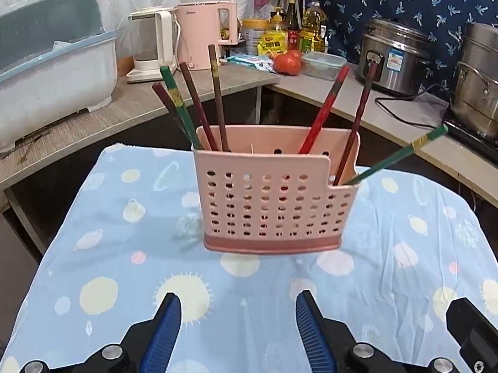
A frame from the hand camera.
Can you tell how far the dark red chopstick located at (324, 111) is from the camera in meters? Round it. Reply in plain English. 0.29 metres or so.
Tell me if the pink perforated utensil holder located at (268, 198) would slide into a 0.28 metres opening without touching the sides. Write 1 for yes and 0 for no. 1
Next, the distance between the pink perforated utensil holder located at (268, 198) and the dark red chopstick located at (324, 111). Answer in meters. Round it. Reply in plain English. Around 0.12 metres.
